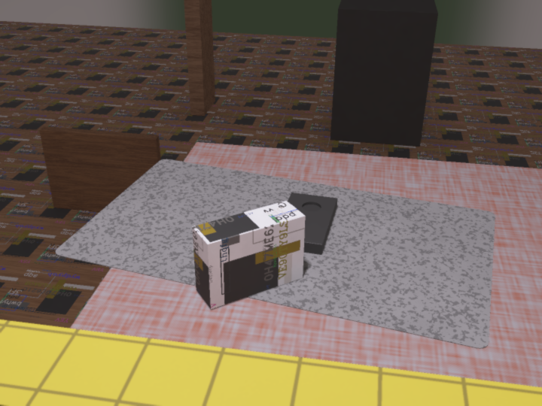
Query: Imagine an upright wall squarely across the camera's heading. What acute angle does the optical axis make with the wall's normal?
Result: 29°
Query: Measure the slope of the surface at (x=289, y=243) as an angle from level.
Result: 90°
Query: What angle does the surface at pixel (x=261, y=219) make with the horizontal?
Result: 0°
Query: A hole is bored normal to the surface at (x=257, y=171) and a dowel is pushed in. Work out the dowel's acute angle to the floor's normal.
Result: 2°
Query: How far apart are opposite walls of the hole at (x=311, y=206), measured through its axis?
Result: 26 millimetres
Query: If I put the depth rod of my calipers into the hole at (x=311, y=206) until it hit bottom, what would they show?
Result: 4 millimetres
